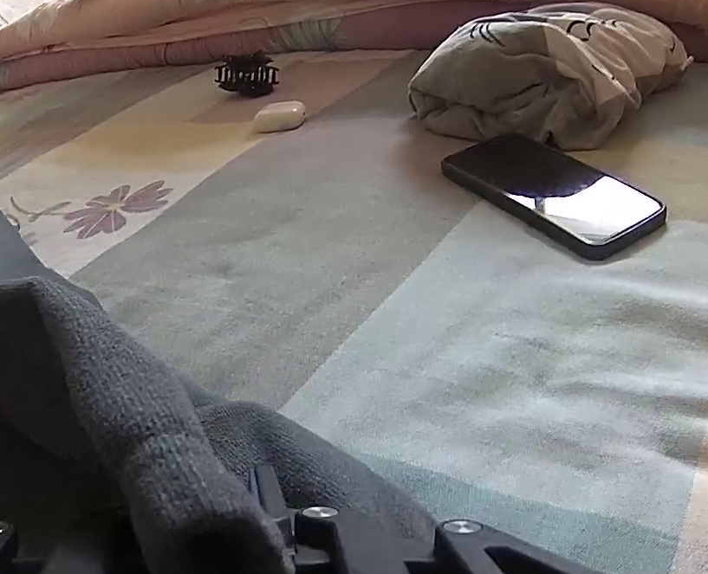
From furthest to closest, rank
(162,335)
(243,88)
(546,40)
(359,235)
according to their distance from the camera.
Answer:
(243,88) → (546,40) → (359,235) → (162,335)

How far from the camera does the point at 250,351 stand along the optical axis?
0.323 meters

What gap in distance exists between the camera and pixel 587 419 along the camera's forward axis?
0.247 metres

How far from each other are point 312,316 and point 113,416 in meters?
0.246

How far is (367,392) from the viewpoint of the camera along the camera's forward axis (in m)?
0.284

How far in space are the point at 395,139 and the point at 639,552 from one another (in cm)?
41.2

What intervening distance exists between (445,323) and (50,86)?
1.236 meters

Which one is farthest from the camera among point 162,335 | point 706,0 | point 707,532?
point 706,0

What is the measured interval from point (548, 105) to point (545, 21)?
8.8cm

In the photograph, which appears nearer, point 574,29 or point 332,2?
point 574,29

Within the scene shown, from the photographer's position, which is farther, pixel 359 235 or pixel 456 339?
pixel 359 235

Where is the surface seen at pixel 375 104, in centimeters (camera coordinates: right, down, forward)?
(2.6, -18.3, 63.2)

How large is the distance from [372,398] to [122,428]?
19.2 centimetres

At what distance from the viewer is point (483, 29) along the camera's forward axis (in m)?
0.493

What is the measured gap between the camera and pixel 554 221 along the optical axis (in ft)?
1.240

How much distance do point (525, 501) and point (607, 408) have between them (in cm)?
6.0

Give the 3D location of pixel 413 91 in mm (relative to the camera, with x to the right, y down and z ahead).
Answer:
(56, -169, 542)

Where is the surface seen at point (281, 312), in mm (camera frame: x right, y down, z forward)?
(-39, 14, 349)

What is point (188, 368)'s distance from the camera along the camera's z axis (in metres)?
0.319

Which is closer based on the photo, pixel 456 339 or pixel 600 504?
pixel 600 504

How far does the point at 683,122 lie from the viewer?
0.487 meters

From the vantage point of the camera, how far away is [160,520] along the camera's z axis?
0.084 m

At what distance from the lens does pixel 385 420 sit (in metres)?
0.267
